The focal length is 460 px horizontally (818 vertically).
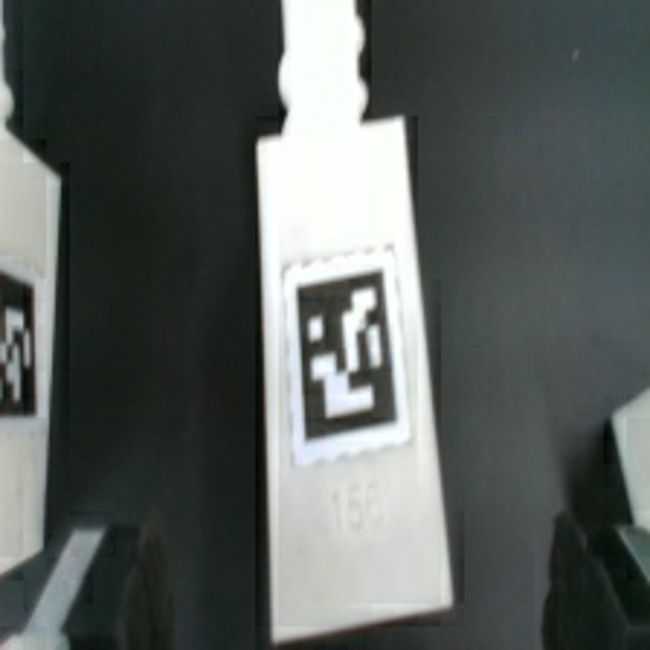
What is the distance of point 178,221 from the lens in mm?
141

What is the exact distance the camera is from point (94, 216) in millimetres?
141

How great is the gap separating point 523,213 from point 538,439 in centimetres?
4.1

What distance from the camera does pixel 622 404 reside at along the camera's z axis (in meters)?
0.133

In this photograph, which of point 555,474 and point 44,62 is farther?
point 44,62

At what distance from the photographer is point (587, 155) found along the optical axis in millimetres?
150

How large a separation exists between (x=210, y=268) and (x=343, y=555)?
0.071 meters

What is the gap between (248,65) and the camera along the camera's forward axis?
0.502ft

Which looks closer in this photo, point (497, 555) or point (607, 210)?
point (497, 555)

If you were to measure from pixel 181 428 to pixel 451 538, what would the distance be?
0.076 m

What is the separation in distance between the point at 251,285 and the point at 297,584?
0.062m

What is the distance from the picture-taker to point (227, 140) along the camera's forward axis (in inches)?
5.80

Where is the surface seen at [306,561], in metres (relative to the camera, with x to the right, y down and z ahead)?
(-0.005, 0.027, 0.090)

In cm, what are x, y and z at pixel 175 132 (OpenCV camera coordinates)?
(-4.9, -3.4, 14.7)

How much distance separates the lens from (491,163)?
0.486 ft

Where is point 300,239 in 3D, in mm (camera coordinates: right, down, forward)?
(-7, -10, 104)

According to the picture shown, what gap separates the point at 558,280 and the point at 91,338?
0.457ft

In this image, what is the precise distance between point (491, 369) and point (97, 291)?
117 millimetres

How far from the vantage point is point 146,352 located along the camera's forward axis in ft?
0.435

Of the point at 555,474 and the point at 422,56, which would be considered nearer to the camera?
the point at 555,474

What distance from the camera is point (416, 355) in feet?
0.324
